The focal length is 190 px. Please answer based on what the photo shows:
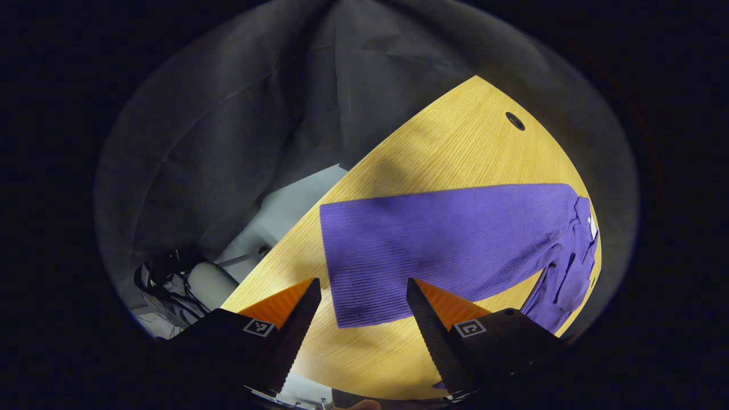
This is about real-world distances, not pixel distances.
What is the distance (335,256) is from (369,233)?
0.116ft

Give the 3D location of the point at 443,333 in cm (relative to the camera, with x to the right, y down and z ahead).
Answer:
(4.0, 7.1, 6.4)

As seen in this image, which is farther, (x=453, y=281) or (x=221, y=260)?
(x=221, y=260)

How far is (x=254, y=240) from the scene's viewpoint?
702 mm

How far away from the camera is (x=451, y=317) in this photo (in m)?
0.075

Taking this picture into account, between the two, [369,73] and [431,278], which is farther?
[369,73]

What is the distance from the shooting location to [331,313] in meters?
0.129

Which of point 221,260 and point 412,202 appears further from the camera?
point 221,260

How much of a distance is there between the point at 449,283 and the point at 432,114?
0.226m

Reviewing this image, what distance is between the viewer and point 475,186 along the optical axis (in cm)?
17.4

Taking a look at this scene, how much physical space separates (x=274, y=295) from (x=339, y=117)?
704 mm

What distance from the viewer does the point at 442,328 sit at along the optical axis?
0.221 ft

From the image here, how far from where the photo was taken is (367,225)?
15.0cm

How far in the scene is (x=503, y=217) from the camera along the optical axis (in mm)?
167

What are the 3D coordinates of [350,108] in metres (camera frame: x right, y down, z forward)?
(-0.046, -0.405, 0.560)

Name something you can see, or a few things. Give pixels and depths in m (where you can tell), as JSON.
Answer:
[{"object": "wooden table", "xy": [450, 148], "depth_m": 0.185}, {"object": "purple sleeve", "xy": [433, 247], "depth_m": 0.152}, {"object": "purple garment", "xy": [572, 267]}]

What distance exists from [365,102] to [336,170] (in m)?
0.407

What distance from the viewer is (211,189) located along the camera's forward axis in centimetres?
37.6
